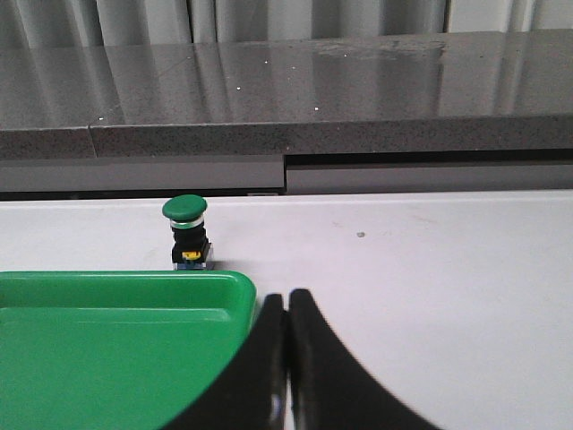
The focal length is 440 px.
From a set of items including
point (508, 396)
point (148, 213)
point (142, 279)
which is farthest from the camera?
point (148, 213)

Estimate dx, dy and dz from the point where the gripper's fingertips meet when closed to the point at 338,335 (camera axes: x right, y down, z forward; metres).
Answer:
(0.040, 0.070, 0.228)

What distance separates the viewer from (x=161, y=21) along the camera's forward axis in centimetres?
97.4

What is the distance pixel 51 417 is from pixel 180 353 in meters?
0.090

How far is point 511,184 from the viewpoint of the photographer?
1.765ft

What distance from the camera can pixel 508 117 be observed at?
0.481 m

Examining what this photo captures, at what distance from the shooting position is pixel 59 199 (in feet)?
1.882

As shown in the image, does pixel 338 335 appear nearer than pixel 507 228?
Yes

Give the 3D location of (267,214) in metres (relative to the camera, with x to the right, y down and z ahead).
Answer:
(-0.019, 0.012, 0.514)

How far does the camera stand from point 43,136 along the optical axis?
51.8 cm

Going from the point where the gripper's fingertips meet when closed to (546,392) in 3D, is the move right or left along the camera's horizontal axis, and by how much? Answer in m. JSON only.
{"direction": "right", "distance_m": 0.170}

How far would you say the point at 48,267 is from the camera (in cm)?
44.2

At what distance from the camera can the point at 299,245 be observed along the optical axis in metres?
0.454

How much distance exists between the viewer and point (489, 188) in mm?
542

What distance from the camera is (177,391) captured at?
0.996 feet

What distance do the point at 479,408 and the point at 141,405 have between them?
219 mm

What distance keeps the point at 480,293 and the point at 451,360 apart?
0.085m

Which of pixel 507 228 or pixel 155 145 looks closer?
pixel 507 228

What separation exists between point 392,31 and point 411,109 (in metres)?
0.621

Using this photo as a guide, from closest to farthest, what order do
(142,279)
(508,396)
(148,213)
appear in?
(508,396) < (142,279) < (148,213)

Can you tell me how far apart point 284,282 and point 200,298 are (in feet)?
0.252

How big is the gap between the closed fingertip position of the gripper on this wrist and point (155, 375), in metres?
0.238

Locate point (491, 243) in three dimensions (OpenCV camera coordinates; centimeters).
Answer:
(20.7, 3.8, 44.3)

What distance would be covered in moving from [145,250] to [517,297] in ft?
1.154

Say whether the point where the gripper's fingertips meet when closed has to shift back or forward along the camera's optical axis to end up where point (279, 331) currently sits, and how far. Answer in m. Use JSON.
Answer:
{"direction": "back", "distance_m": 0.027}

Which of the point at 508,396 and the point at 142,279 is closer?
the point at 508,396

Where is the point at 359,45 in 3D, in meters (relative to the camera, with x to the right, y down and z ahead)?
(0.155, -0.326, 0.907)
